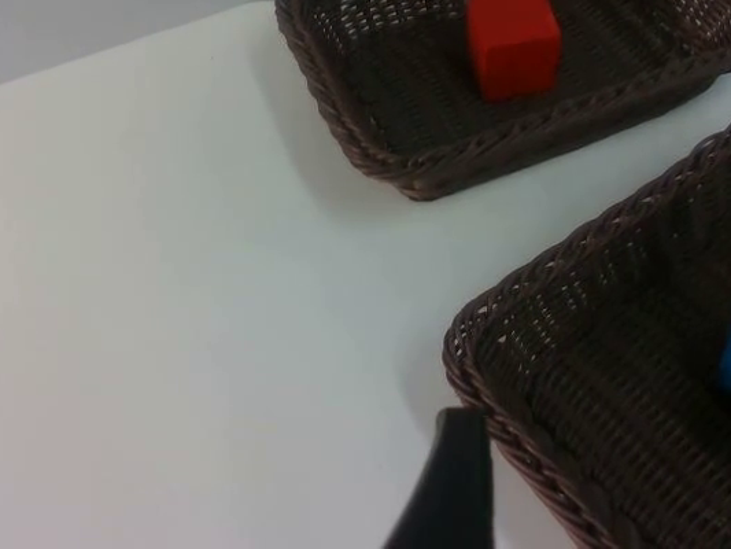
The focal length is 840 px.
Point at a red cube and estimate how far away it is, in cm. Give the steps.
Position in the image: (513, 33)
Endpoints: (471, 50), (560, 31)
Size in the image = sqrt((560 - 471)^2 + (50 - 31)^2) = 91 px
Real size ≈ 5.6 cm
Depth = focal length * real size / size in the image = 840 * 5.6 / 91 = 51.7 cm
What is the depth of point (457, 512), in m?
0.088
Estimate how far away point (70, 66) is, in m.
0.627
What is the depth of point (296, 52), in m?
0.523
